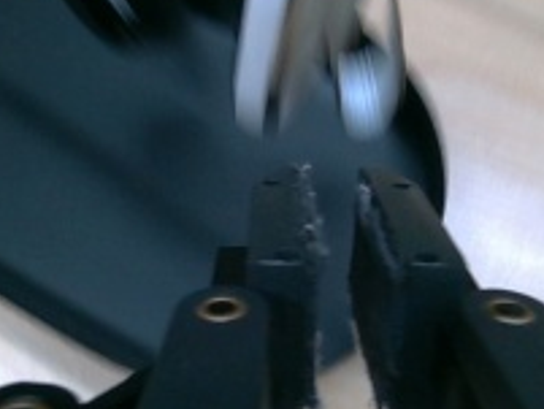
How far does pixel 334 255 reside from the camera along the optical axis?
0.736 feet

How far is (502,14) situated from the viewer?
0.846 ft

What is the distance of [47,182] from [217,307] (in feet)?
0.629

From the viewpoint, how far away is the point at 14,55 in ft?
0.874

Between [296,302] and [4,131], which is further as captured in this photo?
[4,131]

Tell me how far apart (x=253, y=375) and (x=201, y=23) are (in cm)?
22.8

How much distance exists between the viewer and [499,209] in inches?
8.92

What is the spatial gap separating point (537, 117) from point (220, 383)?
21.9 centimetres

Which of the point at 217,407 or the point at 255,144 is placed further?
the point at 255,144

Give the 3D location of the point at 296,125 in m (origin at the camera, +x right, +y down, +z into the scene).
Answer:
(0.010, -0.033, 0.245)

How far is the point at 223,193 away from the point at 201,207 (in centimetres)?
1.0

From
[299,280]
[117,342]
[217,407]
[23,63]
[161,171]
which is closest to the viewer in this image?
[217,407]

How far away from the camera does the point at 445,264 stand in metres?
0.075

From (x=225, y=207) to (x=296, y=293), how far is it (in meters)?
0.158

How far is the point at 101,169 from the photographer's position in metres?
0.245

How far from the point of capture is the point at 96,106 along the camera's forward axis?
0.835 ft

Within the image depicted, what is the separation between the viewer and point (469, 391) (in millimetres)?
72

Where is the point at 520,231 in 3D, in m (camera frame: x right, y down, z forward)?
(0.095, 0.010, 0.223)

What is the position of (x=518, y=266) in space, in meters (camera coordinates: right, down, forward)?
(0.092, 0.023, 0.218)

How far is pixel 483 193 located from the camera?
0.229 metres

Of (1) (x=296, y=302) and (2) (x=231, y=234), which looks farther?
(2) (x=231, y=234)

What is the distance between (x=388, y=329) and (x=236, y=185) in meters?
0.163

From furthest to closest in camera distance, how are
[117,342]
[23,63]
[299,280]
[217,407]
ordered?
[23,63]
[117,342]
[299,280]
[217,407]
